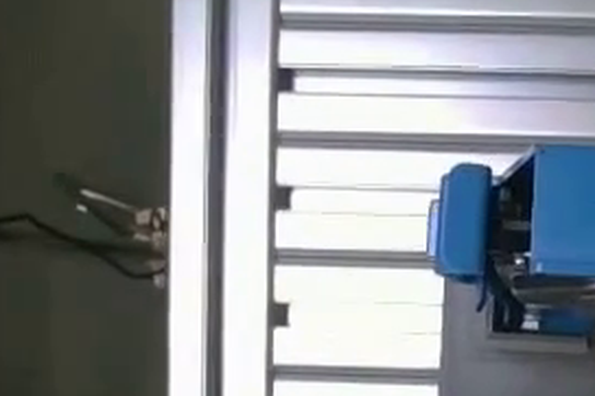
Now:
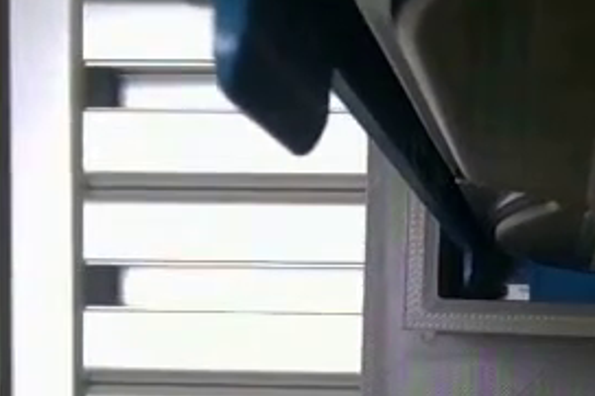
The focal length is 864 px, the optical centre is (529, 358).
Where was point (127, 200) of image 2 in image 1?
[300, 264]
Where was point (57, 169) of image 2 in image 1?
[260, 246]
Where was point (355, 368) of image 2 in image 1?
[436, 365]
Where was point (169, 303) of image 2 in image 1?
[327, 326]
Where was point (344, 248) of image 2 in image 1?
[429, 295]
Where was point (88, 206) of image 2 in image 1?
[277, 268]
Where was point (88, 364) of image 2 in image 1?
[276, 361]
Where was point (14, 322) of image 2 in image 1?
[230, 336]
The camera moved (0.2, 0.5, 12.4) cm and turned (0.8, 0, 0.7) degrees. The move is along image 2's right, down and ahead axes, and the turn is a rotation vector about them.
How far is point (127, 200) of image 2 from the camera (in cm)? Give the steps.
Same point in image 1: (300, 264)
Lens distortion: small
Corrected for the turn = (300, 264) rotated by (-0.8, 0, -0.7) degrees = (299, 279)
Parallax in x = 299 - 127 = 172 px
Pixels from centre = 299 - 529 = -230 px
Depth = (focal length · move right - pixels from centre · move ahead) / parallax = (864 · 0.2 - (-230) · 12.4) / 172 = (172.8 - (-2852)) / 172 = 3024.8 / 172 = 17.6 cm
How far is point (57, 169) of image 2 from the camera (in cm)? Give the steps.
Same point in image 1: (260, 246)
Lens distortion: small
Corrected for the turn = (260, 246) rotated by (-0.8, 0, -0.7) degrees = (259, 262)
Parallax in x = 259 - 57 = 202 px
Pixels from centre = 259 - 529 = -270 px
Depth = (focal length · move right - pixels from centre · move ahead) / parallax = (864 · 0.2 - (-270) · 12.4) / 202 = (172.8 - (-3348)) / 202 = 3520.8 / 202 = 17.4 cm
